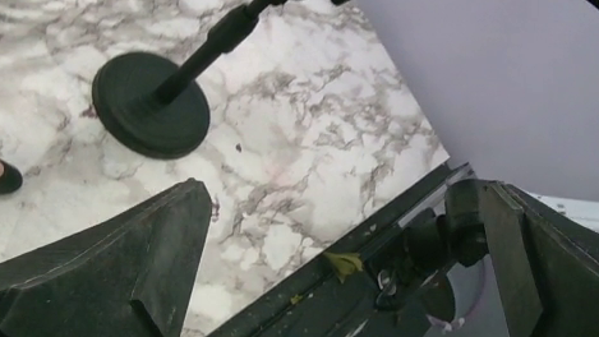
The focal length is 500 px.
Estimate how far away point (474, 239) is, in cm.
57.1
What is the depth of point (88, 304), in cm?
8.7
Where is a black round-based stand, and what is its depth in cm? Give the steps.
Pixel: (161, 130)
Edge pixels: (105, 63), (194, 147)
Apparent size = √((194 - 105)² + (147 - 63)²) = 122 px
Real size ≈ 10.7 cm
Distance from the camera = focal length · real size / apparent size = 500 · 10.7 / 122 = 43.9 cm
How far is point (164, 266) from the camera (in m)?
0.119
